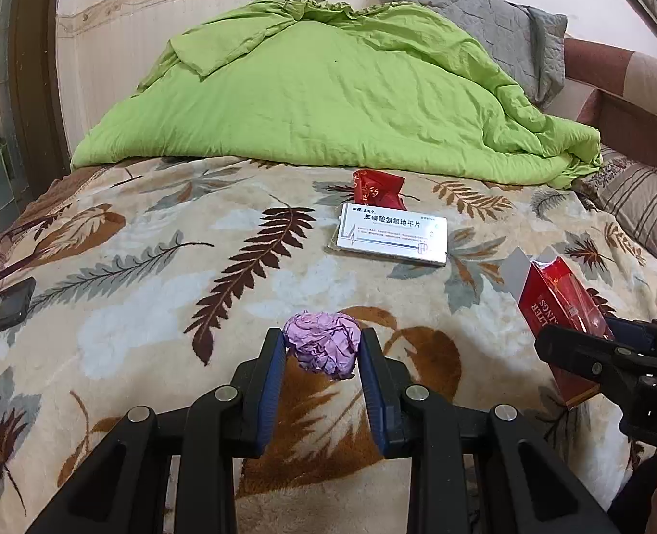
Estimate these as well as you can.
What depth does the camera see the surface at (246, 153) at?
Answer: I'd say 485 mm.
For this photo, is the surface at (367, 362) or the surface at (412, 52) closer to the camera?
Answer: The surface at (367, 362) sits closer.
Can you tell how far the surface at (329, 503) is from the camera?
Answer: I'd estimate 112 mm.
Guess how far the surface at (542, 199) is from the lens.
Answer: Close to 483 mm.
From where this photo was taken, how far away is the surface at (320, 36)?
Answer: Maybe 539 mm.
